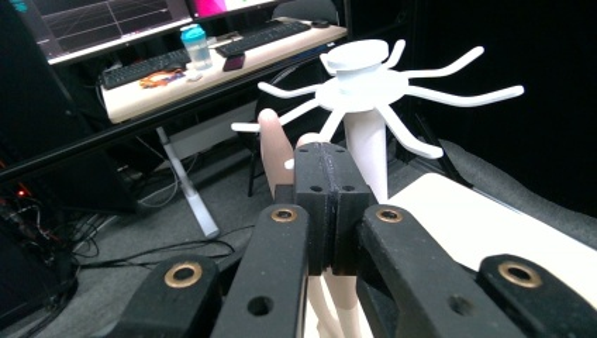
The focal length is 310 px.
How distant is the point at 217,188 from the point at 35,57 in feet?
3.268

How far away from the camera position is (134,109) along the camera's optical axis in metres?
1.035

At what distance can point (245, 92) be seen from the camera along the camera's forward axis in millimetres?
1034

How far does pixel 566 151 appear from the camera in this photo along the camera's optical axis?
1111 millimetres

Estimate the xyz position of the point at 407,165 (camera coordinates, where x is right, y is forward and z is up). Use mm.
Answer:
(627, 1723, 17)

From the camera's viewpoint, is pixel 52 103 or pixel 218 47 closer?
pixel 52 103

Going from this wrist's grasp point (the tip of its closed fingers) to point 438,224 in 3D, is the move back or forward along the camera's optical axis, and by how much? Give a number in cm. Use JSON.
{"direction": "forward", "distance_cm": 46.6}

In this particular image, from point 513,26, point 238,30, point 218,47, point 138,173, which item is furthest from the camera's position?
point 138,173

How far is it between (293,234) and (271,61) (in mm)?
1227

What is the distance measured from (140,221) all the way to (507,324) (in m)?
1.868

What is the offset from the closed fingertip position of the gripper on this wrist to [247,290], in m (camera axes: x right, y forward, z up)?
(-0.019, -0.059, -0.015)

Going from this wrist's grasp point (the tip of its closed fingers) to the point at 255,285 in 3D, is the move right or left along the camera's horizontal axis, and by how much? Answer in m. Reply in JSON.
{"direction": "left", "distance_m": 0.018}

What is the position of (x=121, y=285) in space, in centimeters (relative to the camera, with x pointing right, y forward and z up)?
(-77.8, 134.6, -51.9)

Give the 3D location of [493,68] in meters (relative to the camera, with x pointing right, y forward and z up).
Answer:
(0.774, 1.190, 0.394)

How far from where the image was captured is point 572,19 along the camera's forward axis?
3.041 feet

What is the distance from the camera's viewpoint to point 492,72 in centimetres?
120.2

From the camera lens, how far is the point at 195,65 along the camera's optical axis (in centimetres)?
120.9

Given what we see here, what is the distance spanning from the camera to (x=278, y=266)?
0.059 meters

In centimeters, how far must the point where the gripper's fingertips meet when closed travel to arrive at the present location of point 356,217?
2.8

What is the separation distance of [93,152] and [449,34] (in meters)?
1.384

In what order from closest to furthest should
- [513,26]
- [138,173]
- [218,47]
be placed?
[513,26] → [218,47] → [138,173]

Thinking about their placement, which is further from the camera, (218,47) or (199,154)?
(199,154)

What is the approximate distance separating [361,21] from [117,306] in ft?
5.102

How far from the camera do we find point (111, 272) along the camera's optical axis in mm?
1412

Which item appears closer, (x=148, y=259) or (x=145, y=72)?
(x=145, y=72)

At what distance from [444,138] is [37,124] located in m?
1.851

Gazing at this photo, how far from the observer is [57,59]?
1195 millimetres
